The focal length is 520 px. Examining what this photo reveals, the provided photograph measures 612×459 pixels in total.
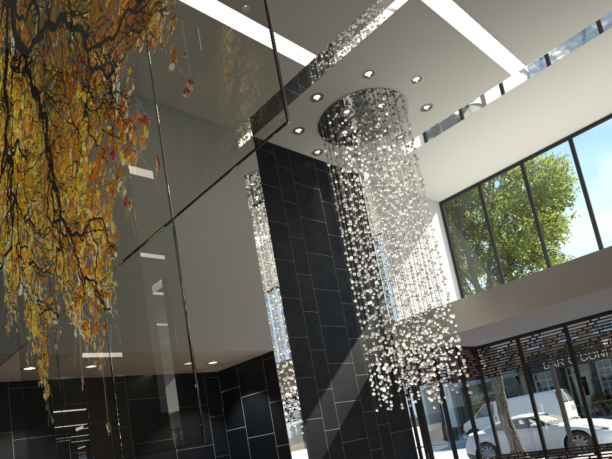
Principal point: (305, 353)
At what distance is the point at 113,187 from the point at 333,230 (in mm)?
6770

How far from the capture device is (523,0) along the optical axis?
18.8ft

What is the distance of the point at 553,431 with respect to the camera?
9216mm

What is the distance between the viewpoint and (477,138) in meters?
8.50

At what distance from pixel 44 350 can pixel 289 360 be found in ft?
15.9

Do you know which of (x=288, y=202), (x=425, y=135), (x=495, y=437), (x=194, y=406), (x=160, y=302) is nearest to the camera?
(x=194, y=406)

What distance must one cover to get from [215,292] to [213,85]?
5.12m

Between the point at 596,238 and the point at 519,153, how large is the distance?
2066 mm

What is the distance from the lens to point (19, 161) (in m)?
2.21

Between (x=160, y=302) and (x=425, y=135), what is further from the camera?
(x=425, y=135)

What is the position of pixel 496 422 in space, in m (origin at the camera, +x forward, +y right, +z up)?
(9.98, 3.69, -1.33)

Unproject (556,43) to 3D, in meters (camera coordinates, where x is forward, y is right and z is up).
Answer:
(6.54, 3.18, 3.93)

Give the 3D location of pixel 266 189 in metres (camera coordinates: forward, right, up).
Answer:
(7.26, -0.56, 2.31)

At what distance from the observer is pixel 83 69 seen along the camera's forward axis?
1.70 meters

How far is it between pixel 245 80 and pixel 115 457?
3.64 ft

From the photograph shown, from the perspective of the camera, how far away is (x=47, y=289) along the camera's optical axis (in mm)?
1979

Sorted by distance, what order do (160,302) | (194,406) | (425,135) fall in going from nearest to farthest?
(194,406) < (160,302) < (425,135)

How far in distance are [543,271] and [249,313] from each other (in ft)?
13.3

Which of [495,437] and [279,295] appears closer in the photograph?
[279,295]

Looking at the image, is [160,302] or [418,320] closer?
[160,302]

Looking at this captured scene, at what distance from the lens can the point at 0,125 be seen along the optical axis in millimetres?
2414

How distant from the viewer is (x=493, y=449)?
9.86m

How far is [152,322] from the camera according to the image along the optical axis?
1387 mm
